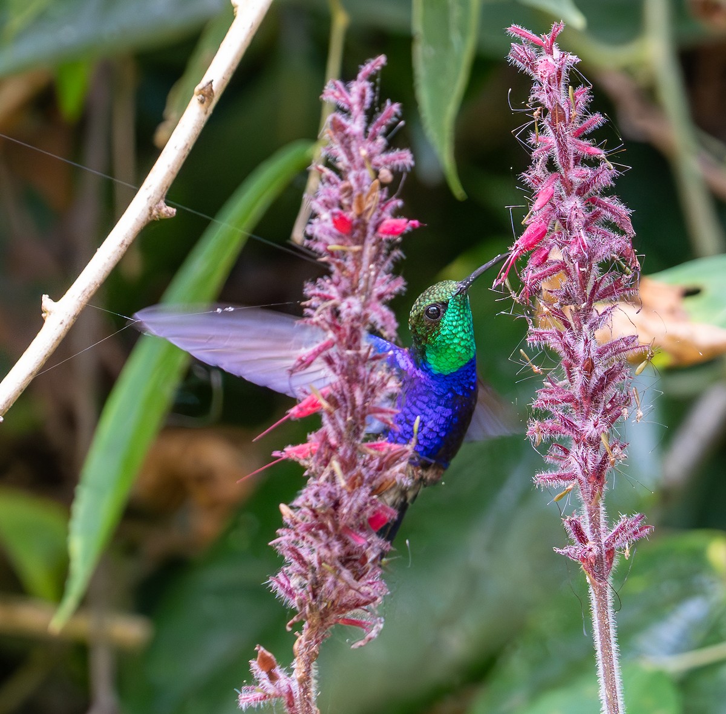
Can you measure the green leaf at column 160, row 373 to the hummingbird at column 418, row 369? Round it. Looks like 5 inches.
How much length does the green leaf at column 160, row 373 have? Round it. Probably 7 inches.
